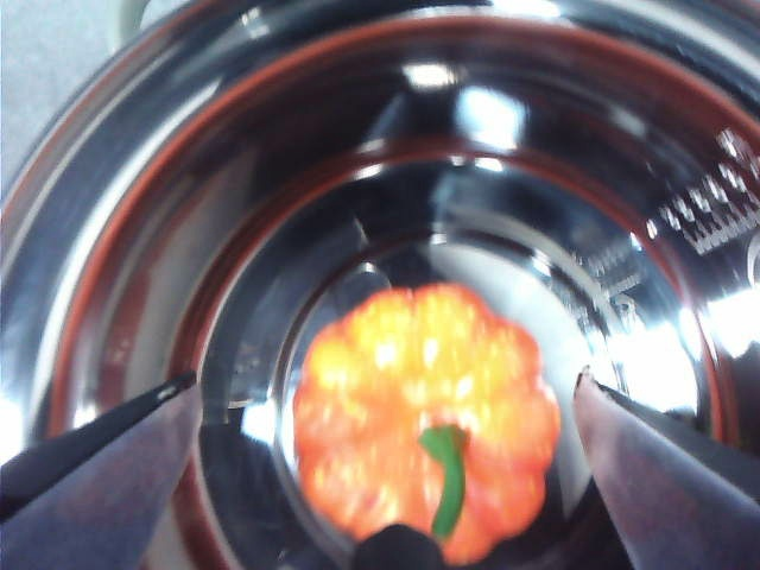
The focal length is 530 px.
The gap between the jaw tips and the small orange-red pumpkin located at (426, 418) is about 0.5in.
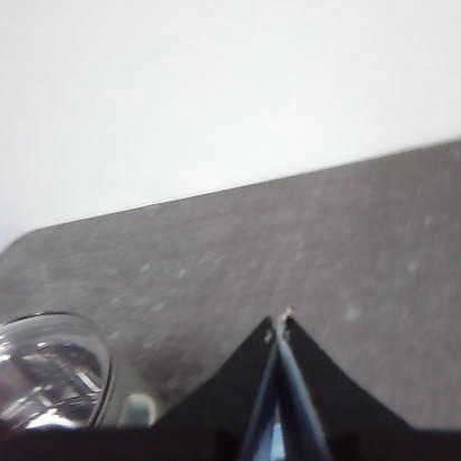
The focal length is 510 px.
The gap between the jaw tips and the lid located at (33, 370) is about 16.5in.
